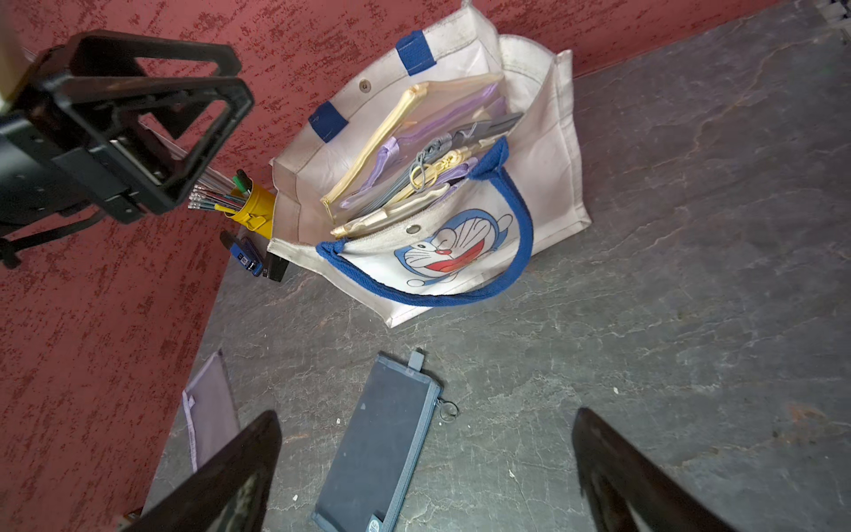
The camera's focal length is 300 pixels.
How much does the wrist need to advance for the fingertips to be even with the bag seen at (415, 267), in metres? Approx. 0.241 metres.
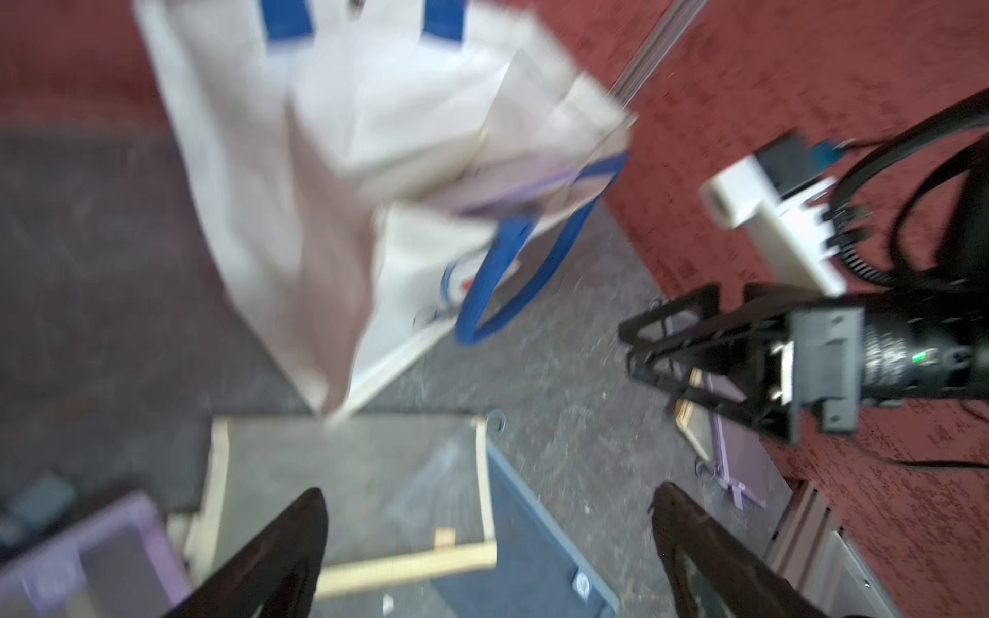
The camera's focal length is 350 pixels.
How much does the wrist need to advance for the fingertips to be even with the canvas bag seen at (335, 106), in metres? Approx. 0.263 metres.
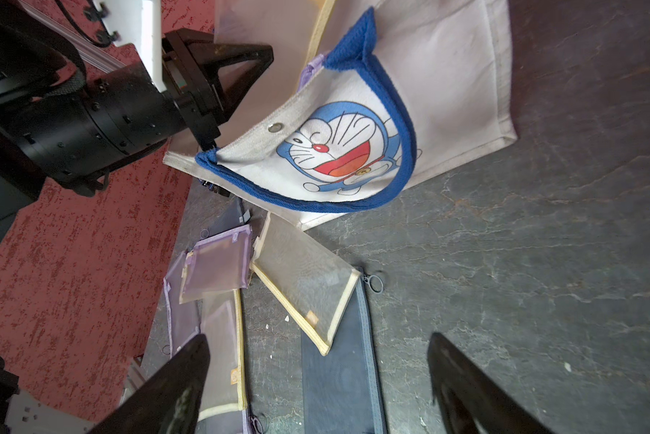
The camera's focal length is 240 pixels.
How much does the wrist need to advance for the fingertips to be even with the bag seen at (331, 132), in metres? Approx. 0.172 metres.
